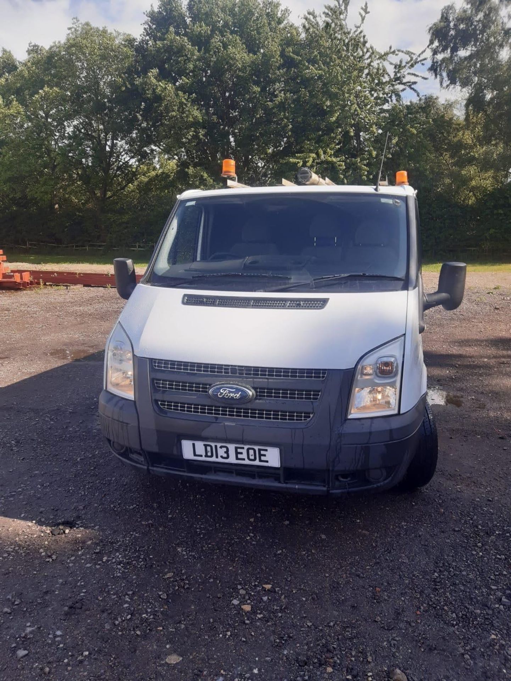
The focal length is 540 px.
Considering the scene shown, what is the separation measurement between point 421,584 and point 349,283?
184cm

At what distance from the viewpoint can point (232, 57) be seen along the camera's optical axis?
28.6 metres

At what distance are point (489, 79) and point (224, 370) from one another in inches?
1295

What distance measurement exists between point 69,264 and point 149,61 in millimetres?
12105

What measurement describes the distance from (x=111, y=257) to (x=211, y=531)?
3090cm

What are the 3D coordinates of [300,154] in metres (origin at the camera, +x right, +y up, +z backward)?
(2.23, 9.17, -26.70)

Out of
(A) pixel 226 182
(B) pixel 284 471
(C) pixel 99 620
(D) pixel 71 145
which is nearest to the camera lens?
(C) pixel 99 620

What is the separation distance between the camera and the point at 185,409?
3150 mm

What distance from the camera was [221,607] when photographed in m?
2.72

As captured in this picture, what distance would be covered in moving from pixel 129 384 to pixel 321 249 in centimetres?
172

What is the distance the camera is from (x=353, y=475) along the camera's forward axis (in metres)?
3.12

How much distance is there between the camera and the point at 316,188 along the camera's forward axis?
438 cm

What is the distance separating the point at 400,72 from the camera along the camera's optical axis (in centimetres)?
2783

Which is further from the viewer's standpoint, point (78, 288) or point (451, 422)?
point (78, 288)

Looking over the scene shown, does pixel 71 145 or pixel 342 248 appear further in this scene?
pixel 71 145

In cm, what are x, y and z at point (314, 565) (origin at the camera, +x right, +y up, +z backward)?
(34, -127, -307)

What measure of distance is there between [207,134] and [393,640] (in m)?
31.3

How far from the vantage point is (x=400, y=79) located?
2805 cm

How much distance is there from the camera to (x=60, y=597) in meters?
2.76

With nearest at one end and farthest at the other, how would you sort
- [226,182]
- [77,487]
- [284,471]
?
[284,471], [77,487], [226,182]

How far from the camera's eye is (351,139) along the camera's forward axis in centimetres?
2798

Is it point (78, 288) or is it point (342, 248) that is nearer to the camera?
point (342, 248)

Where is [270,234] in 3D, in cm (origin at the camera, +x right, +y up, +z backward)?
(12, 82, -420)
